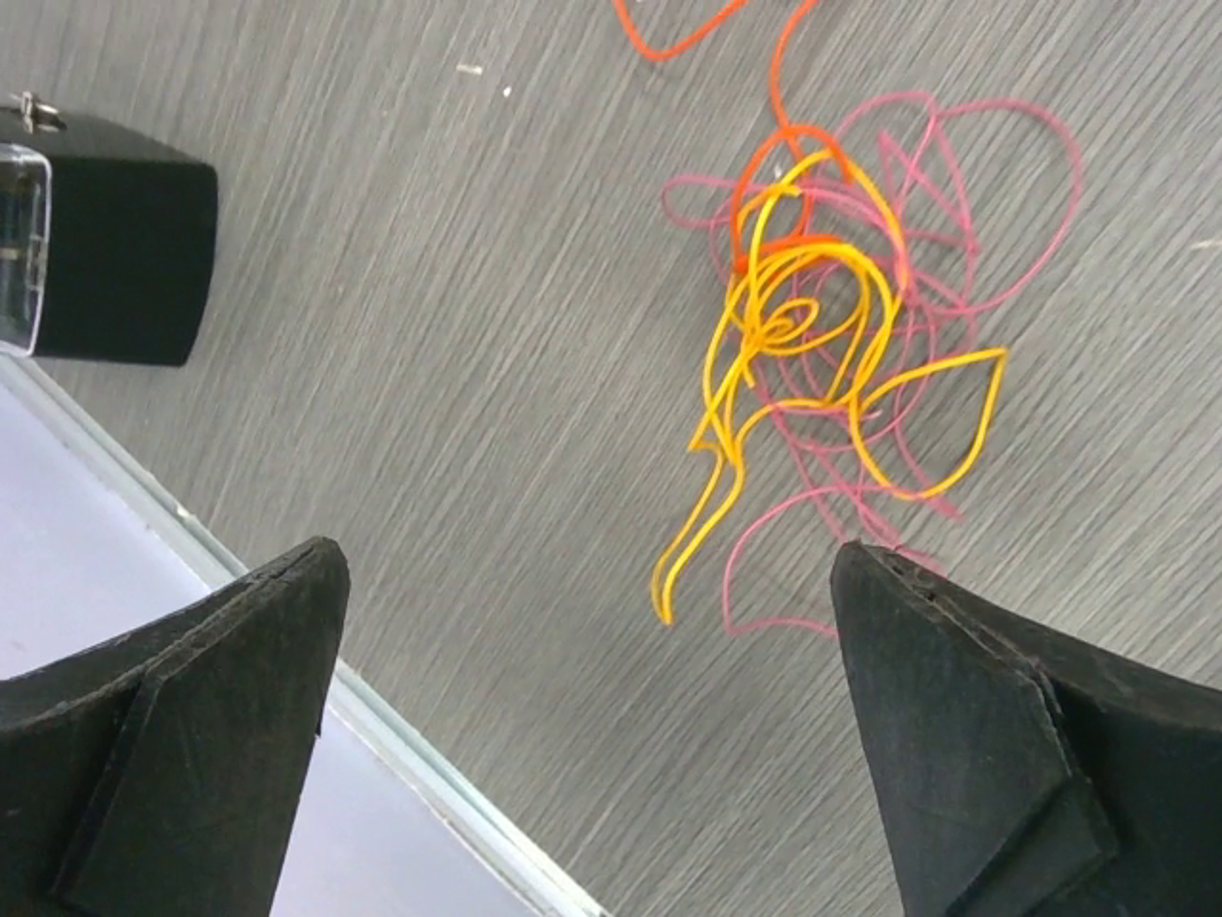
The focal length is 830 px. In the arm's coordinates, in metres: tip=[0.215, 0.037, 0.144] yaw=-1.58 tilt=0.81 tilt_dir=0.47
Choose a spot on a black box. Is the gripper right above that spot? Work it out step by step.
Black box: pixel (0, 230)
Where the gripper would land: (786, 454)
Offset right in the picture ~ -0.270 m
Offset up in the picture ~ 0.075 m
Picture right, in the arm's axes = (cos(yaw), sin(yaw)) = (cos(-1.58), sin(-1.58)) = (-0.009, -1.000)
Picture up, in the arm's axes = (-sin(yaw), cos(yaw)) = (1.000, -0.009)
Move = offset right * picture right + offset up * picture up = -0.270 * (-0.009, -1.000) + 0.075 * (1.000, -0.009) = (0.077, 0.269) m
Target = tip + move = (0.215, 0.037) + (0.077, 0.269) = (0.292, 0.306) m
Distance to move = sqrt(0.077**2 + 0.269**2) = 0.280 m
Lined up (within 0.02 m)? 0.280 >= 0.02, so no
